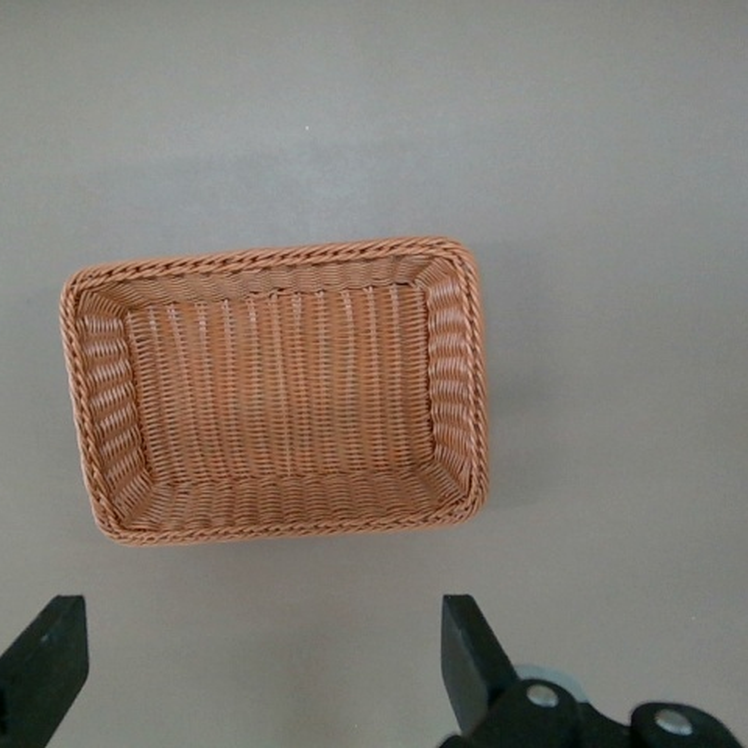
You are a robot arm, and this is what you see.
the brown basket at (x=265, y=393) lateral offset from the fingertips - 2.6 centimetres left
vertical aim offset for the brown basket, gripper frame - 1.6 centimetres up
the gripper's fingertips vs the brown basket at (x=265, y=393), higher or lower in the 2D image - lower
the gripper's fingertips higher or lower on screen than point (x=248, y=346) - lower
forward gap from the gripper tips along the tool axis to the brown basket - 39.8 centimetres
